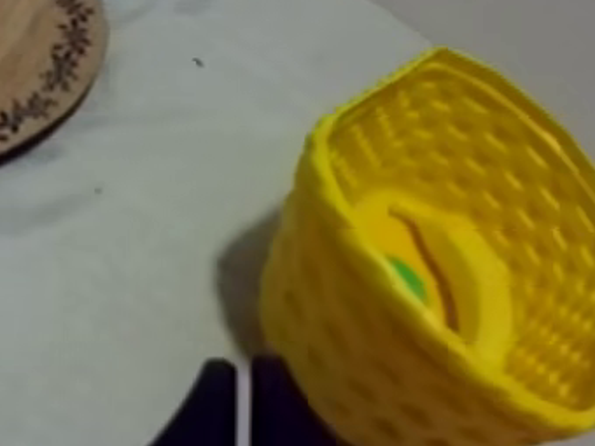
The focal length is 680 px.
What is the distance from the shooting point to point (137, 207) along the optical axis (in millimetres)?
338

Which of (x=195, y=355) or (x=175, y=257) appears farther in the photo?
(x=175, y=257)

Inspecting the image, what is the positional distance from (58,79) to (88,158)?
5.2 cm

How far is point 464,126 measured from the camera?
1.296 ft

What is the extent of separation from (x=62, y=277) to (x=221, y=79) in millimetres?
193

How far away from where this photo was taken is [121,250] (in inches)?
12.44

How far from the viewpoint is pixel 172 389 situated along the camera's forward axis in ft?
0.93

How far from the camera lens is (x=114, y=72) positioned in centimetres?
39.4

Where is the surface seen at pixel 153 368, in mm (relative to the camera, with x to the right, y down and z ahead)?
(-62, 63, 286)

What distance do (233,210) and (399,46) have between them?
278mm

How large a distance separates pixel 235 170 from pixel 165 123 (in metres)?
0.05

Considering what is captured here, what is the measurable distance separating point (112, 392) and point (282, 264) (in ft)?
0.29

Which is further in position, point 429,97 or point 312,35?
point 312,35

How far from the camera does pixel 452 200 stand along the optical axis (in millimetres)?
419

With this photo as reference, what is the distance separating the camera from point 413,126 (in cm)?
39.2

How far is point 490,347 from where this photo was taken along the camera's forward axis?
0.35m

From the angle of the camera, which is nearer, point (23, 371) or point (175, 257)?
point (23, 371)

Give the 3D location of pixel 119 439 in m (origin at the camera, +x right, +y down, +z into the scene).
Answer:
(-0.071, 0.087, 0.257)

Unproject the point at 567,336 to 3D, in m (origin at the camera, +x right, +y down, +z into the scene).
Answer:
(0.145, 0.061, 0.341)

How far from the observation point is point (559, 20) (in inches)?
21.44

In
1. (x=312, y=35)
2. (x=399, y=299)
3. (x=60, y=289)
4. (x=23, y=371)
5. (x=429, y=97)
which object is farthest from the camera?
(x=312, y=35)

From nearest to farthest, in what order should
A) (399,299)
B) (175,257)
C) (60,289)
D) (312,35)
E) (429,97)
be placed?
(399,299) < (60,289) < (175,257) < (429,97) < (312,35)

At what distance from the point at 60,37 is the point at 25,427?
0.781ft
